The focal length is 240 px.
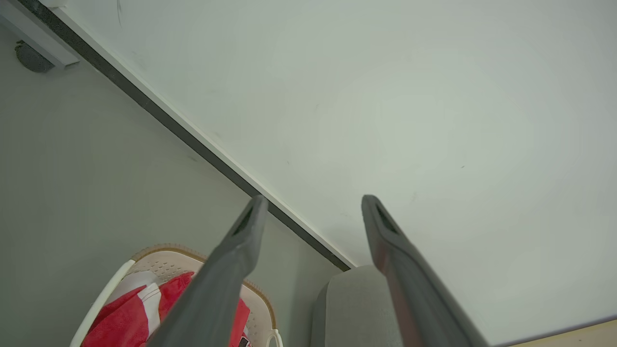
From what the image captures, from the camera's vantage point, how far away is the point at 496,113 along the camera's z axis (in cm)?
59.5

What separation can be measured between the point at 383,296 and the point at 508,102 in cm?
58.3

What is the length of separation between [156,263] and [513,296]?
145.1 centimetres

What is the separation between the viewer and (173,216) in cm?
57.4

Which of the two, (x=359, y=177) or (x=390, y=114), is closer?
(x=390, y=114)

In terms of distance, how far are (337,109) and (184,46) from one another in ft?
1.34

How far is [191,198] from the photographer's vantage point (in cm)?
64.2

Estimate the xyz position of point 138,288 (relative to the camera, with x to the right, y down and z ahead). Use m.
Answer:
(-0.249, 0.152, 0.334)

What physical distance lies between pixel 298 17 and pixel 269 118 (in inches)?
9.86

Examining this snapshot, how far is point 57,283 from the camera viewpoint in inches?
14.08

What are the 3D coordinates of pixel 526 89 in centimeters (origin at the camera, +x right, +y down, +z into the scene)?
(53.4, -23.5, 55.3)

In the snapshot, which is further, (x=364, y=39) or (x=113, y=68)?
(x=113, y=68)

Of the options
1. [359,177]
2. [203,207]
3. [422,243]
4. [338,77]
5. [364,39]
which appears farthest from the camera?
[422,243]

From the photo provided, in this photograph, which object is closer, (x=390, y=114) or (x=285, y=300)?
(x=390, y=114)

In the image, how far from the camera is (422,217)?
0.82 metres

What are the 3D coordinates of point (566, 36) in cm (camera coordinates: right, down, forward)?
(56.9, -33.0, 47.8)

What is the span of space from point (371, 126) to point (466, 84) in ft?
0.80

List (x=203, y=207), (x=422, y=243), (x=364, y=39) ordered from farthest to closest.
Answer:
(x=422, y=243), (x=203, y=207), (x=364, y=39)

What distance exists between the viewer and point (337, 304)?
65.4 centimetres

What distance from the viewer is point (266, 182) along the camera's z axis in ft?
2.59

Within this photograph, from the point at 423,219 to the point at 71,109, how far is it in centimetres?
103.8

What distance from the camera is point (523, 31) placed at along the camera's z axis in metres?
0.48

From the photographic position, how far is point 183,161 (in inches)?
26.83
